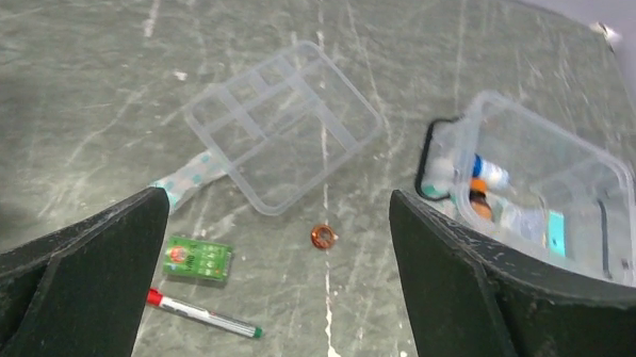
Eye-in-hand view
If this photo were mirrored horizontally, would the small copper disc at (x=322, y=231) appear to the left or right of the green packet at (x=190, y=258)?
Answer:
Left.
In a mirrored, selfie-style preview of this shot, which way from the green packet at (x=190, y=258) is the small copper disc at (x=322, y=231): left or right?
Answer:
Left.
